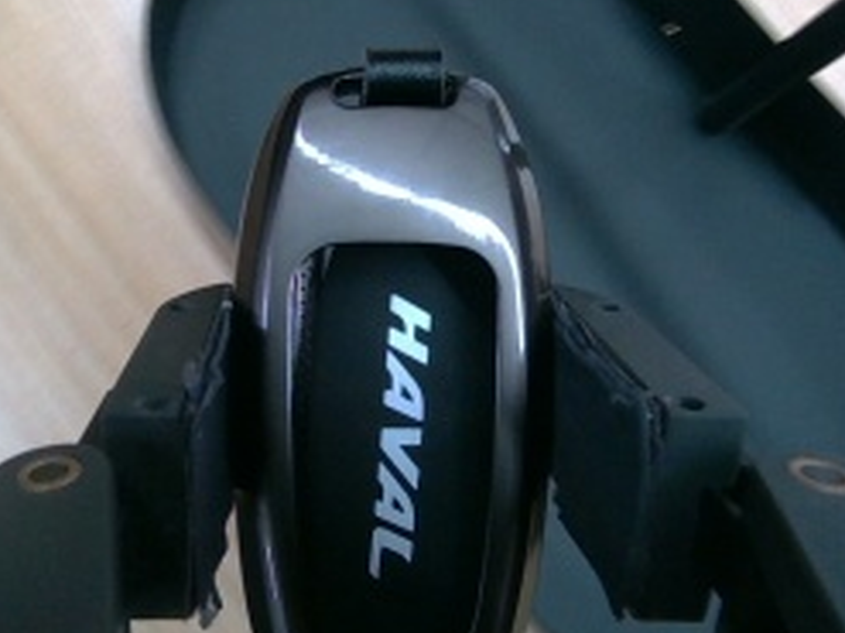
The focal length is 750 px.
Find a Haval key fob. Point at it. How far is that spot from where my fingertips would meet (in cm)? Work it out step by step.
Where the fingertips would meet: at (382, 343), depth ~ 11.2 cm
Haval key fob: at (391, 282), depth ~ 8.3 cm
Ahead = object depth - fingertip depth = 8.3 - 11.2 = -2.9 cm
Right of the fingertips ~ -0.1 cm
Down from the fingertips ~ -0.9 cm
Distance = sqrt(ahead**2 + right**2 + down**2) = sqrt((-2.9)**2 + (-0.1)**2 + (-0.9)**2) = 3.0 cm
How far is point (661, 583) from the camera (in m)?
0.070
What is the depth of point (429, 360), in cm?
8.4
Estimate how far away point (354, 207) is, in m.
0.080
